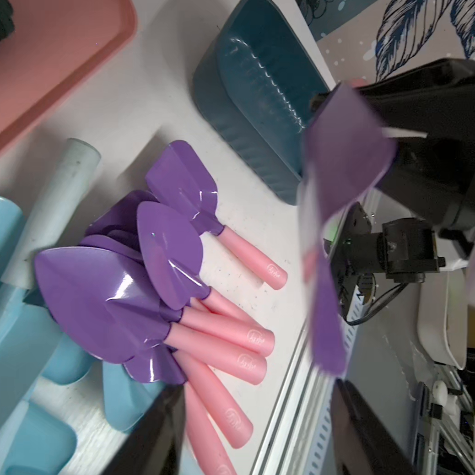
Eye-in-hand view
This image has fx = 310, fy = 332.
1. my fingertips and the dark blue oblong storage box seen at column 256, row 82, less than 30 in apart?
yes
2. Determine whether the gripper is lined up with the purple shovel seen at column 180, row 181 to a tolerance of 1.6 in.
no
3. From this vantage point, how far off is the purple shovel seen at column 180, row 181?
The camera is 12.2 in from the purple shovel seen at column 180, row 181.
